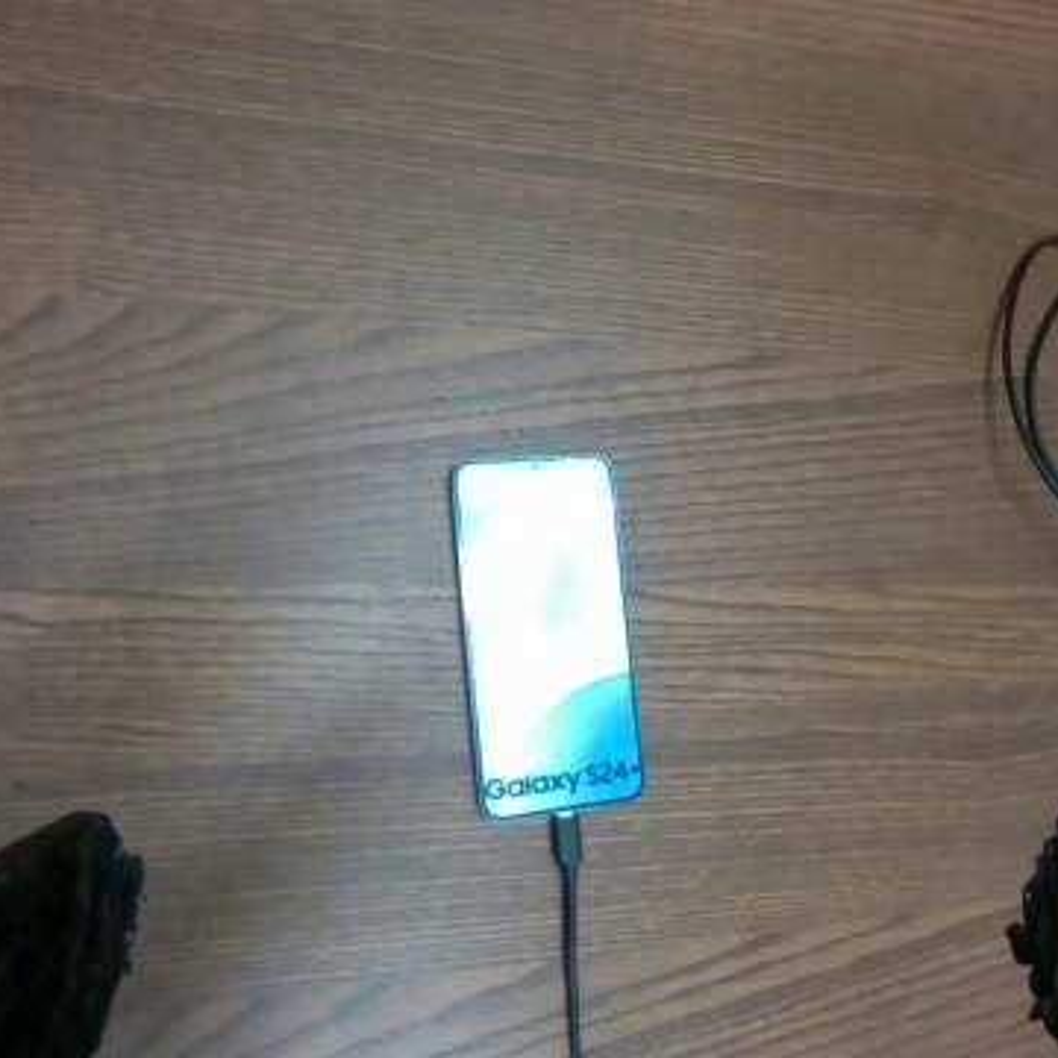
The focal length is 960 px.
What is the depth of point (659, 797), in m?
0.442
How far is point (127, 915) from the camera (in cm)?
9.7
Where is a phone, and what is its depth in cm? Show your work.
Pixel: (539, 501)
Edges: (529, 457), (563, 808)
Size in pixels = √((563 − 529)² + (808 − 457)²) = 353 px
Actual size ≈ 15.7 cm
Depth = focal length × actual size / size in pixels = 960 × 15.7 / 353 = 42.7 cm
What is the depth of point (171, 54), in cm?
41.9
